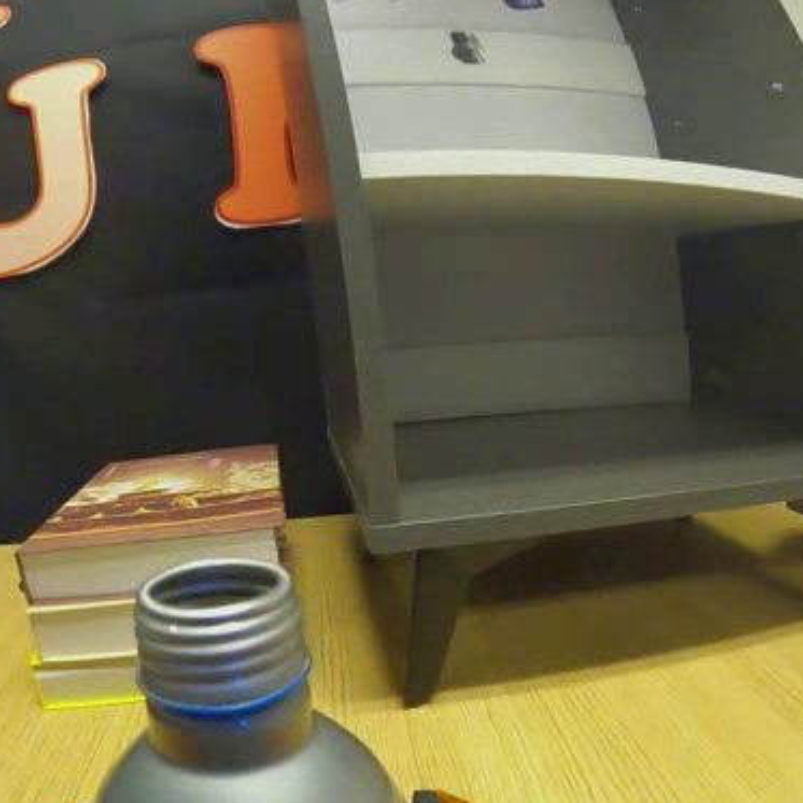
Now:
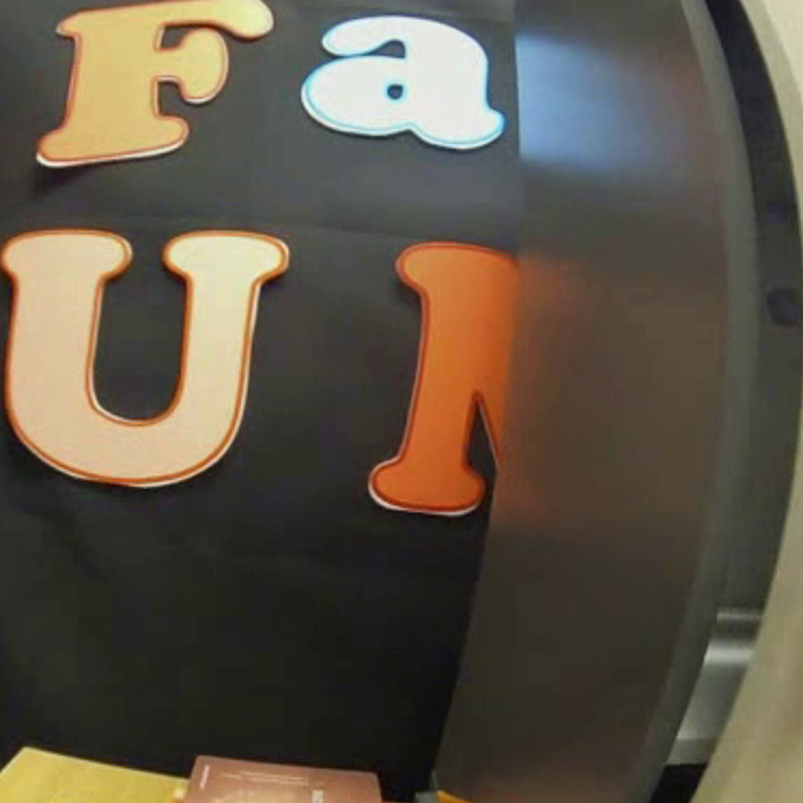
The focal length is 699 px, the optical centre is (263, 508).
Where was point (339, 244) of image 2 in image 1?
[145, 51]
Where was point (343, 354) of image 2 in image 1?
[167, 124]
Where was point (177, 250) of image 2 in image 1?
[17, 90]
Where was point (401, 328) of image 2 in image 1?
[209, 94]
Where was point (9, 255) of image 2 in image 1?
out of view
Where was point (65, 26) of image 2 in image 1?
out of view
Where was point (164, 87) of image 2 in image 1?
out of view
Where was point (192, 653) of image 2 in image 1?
[105, 413]
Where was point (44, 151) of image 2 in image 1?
out of view
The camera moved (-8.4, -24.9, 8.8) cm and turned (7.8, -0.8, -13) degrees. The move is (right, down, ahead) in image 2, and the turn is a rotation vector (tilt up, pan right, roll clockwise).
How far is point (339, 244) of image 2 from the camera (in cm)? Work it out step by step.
Same point in image 1: (145, 51)
Lens distortion: too large to triangulate
Estimated depth ~ 70.8 cm
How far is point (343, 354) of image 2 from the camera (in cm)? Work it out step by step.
Same point in image 1: (167, 124)
Lens distortion: too large to triangulate
Estimated depth ~ 72.2 cm
